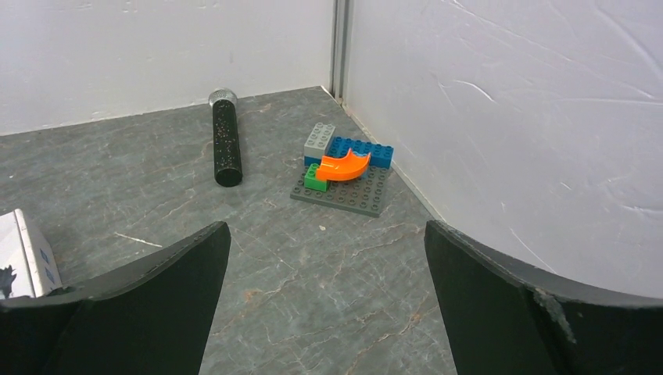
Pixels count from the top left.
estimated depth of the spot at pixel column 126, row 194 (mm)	472
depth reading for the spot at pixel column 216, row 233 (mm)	132
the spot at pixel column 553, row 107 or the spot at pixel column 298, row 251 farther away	spot at pixel column 298, row 251
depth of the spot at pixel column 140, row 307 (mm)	80
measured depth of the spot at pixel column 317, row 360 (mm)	323
